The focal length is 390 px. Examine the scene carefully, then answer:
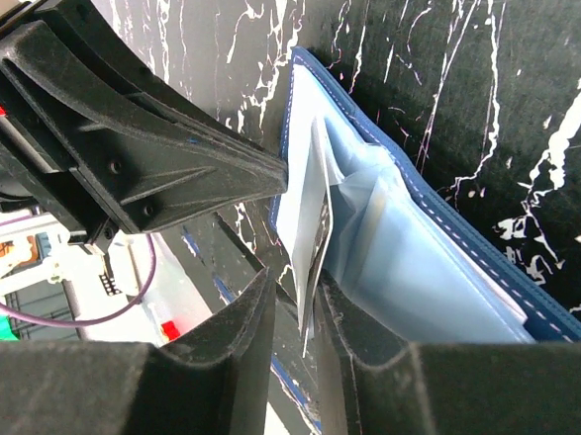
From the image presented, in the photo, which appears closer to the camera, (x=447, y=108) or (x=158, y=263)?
(x=447, y=108)

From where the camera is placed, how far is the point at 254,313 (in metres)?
0.097

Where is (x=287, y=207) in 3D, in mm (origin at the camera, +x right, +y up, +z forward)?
(-1, 5, 190)

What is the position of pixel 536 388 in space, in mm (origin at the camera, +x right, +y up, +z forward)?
(20, -14, 31)

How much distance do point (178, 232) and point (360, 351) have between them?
0.371 metres

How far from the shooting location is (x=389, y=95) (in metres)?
0.137

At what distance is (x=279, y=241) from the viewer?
0.769ft

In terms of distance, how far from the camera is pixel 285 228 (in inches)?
7.81

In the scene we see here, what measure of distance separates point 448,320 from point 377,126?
7.3cm

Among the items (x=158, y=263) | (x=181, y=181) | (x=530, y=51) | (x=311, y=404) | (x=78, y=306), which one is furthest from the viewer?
(x=78, y=306)

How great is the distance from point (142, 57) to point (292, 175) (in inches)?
10.26

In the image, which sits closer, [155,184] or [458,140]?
[458,140]

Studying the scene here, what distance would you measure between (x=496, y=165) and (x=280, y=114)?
0.113m

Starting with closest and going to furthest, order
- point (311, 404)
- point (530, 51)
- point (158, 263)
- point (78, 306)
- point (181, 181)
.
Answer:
point (530, 51)
point (181, 181)
point (311, 404)
point (158, 263)
point (78, 306)

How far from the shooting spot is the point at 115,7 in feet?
1.268

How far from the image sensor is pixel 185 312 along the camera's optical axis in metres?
0.506

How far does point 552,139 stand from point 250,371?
0.303 feet

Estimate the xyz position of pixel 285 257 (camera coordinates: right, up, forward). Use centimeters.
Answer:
(-0.3, -2.4, 23.4)

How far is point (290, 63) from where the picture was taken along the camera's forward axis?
0.588 feet

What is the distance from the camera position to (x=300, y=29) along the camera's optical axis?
6.57 inches

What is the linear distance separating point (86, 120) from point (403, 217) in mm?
132

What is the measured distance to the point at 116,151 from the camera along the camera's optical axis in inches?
6.97

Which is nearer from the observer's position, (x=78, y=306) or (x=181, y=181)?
(x=181, y=181)
